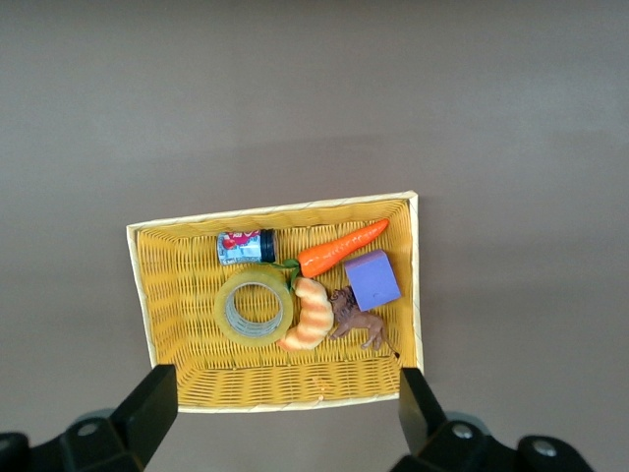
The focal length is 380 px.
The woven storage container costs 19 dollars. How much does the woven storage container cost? It costs 19 dollars.
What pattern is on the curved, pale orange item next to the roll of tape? Orange and cream stripes
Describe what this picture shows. A yellow woven basket on a plain grey surface holds a toy carrot, a roll of tape, a purple block, a toy lion, a small can-like item and a toy shrimp or croissant-like piece, with dark gripper fingers at the bottom edge.
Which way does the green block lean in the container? The block is purple, not green.
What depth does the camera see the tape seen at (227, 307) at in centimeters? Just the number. 54.4
